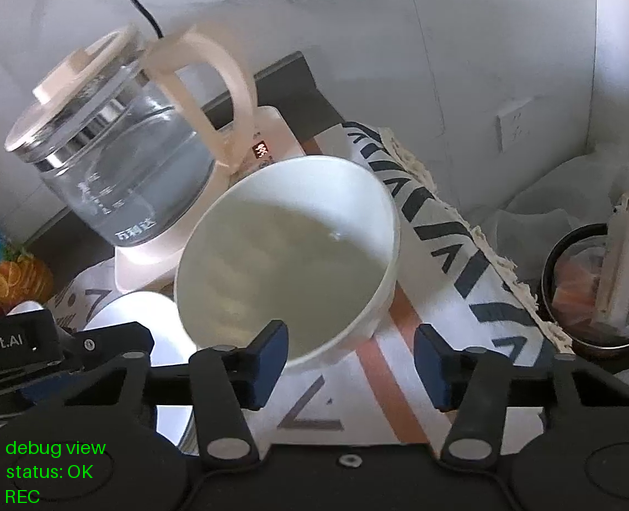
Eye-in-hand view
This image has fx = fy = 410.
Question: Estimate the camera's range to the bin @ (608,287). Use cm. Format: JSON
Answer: {"estimate_cm": 50.6}

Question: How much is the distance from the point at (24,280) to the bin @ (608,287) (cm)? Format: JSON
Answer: {"estimate_cm": 81.7}

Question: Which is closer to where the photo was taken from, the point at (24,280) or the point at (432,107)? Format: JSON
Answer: {"estimate": "point at (24,280)"}

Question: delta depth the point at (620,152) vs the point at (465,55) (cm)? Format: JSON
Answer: {"estimate_cm": 13.9}

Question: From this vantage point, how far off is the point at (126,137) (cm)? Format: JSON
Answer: {"estimate_cm": 27.5}

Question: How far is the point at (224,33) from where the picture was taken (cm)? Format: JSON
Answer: {"estimate_cm": 27.9}

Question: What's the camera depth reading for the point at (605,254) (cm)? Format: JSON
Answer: {"estimate_cm": 53.5}

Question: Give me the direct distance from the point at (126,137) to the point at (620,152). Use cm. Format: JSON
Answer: {"estimate_cm": 87.2}

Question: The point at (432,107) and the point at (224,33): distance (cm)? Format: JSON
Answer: {"estimate_cm": 38.8}

